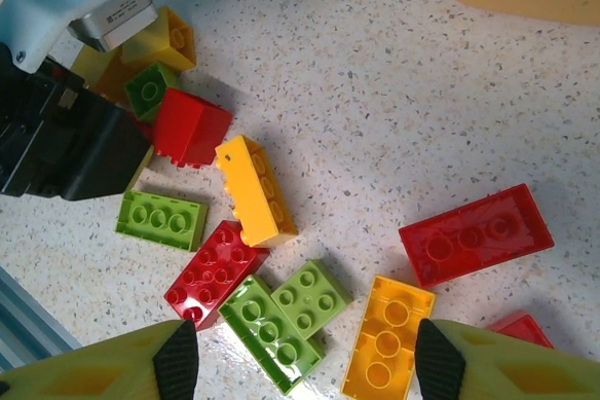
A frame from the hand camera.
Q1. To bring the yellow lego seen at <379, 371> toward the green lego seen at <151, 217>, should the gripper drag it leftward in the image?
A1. yes

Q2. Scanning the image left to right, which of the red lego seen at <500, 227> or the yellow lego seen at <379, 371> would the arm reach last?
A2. the red lego

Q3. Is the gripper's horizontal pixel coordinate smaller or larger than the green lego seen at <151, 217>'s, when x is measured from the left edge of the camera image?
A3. larger

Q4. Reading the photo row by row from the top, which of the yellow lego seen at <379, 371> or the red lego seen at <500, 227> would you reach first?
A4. the red lego

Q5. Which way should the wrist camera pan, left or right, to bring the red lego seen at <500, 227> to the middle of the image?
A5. right

